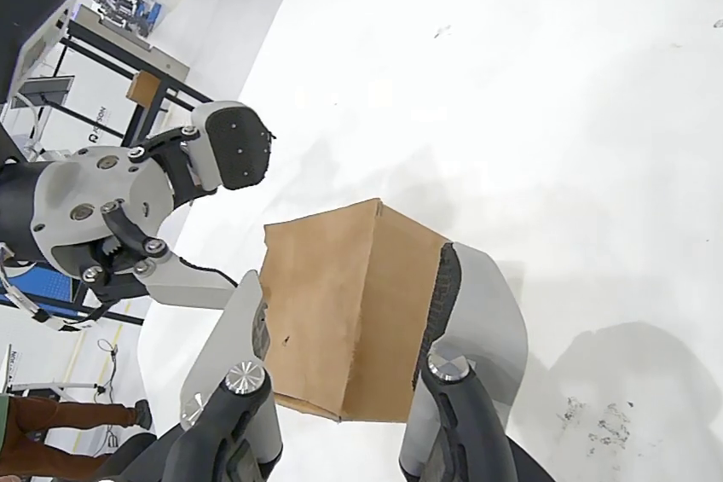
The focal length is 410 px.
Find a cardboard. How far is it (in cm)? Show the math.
Position in the image: (346, 279)
Edge pixels: (316, 414), (363, 202)
Size in the image = sqrt((363 - 316)**2 + (414 - 202)**2) = 217 px
Actual size ~ 7.5 cm
Depth = focal length * actual size / size in the image = 410 * 7.5 / 217 = 14.2 cm
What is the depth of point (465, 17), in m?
0.267
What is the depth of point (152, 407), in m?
0.495
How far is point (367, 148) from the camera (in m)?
0.308
